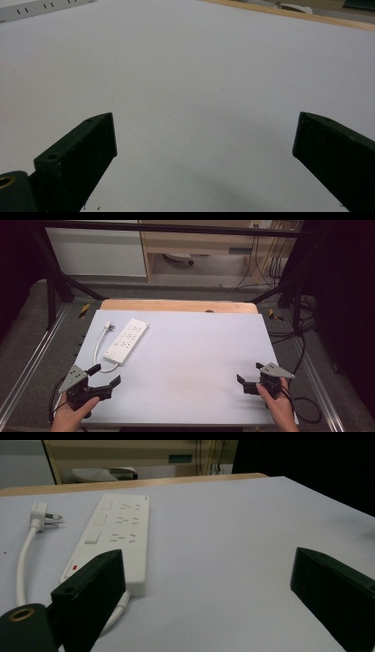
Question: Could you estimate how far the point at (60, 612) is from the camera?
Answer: 61 mm

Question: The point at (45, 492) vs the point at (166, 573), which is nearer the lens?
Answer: the point at (166, 573)

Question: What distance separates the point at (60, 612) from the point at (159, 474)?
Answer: 2285 mm

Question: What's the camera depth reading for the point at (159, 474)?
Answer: 2168 mm

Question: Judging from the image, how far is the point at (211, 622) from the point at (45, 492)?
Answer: 443 mm

